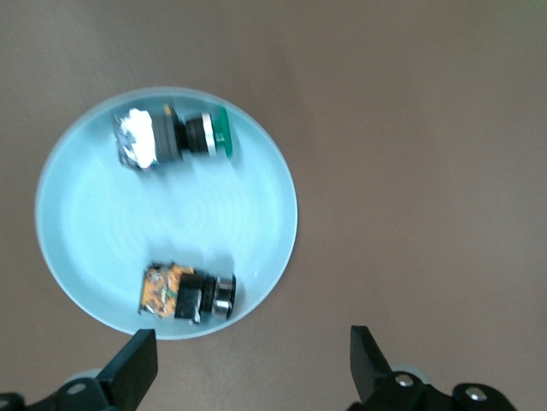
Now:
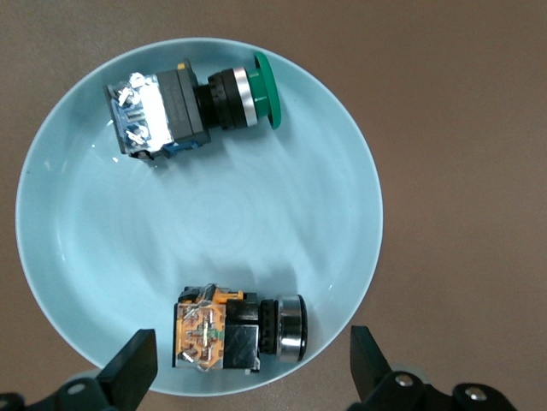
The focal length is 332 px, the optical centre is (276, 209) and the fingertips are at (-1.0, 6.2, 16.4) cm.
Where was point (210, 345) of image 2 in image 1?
[167, 302]
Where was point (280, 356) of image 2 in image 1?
[214, 314]
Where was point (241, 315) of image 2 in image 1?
[190, 284]
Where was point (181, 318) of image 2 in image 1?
[148, 279]
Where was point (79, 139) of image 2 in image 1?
[88, 149]
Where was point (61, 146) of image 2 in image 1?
[74, 153]
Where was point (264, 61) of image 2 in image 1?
[224, 113]
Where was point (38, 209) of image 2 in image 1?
[52, 196]
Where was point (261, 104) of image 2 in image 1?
[219, 142]
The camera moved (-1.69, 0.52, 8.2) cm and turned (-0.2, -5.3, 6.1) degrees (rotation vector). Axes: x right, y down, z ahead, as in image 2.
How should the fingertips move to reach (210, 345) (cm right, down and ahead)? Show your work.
Match in image 1: (167, 302)
Lens distortion: small
Without the rotation = (167, 302) rotated by (0.2, 5.3, -6.1) degrees = (210, 308)
Parallax in y = 308 − 345 = -37 px
Pixels from centre = 308 − 209 = 99 px
Depth = (focal length × move down − pixels from centre × move ahead) / parallax = (332 × 0.52 − 99 × 8.2) / (-37) = (172.64 − 811.8) / (-37) = -639.16 / (-37) = 17.3 cm
Right of the camera = (x − centre x) × depth / focal length = (210 − 276) × 17.3 / 332 = -3.4 cm
Down from the camera = (y − centre y) × depth / focal length = (345 − 209) × 17.3 / 332 = 7.1 cm
Offset = (right, down, depth) − fingertips = (-3.4, 7.1, 17.3) − (-1.0, 6.2, 16.4) = (-2.4, 0.9, 0.9) cm
Is that point where the fingertips would close? maybe
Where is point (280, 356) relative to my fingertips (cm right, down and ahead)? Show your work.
Match in image 1: (214, 314)
Lens distortion: small
Without the rotation = (214, 314) rotated by (0.2, 5.3, -6.1) degrees = (257, 316)
Parallax in y = 316 − 356 = -40 px
Pixels from centre = 316 − 209 = 107 px
Depth = (focal length × move down − pixels from centre × move ahead) / parallax = (332 × 0.52 − 107 × 8.2) / (-40) = (172.64 − 877.4) / (-40) = -704.76 / (-40) = 17.6 cm
Right of the camera = (x − centre x) × depth / focal length = (280 − 276) × 17.6 / 332 = 0.2 cm
Down from the camera = (y − centre y) × depth / focal length = (356 − 209) × 17.6 / 332 = 7.8 cm
Offset = (right, down, depth) − fingertips = (0.2, 7.8, 17.6) − (-1.0, 6.2, 16.4) = (1.2, 1.6, 1.2) cm
Is that point where the fingertips would close? maybe
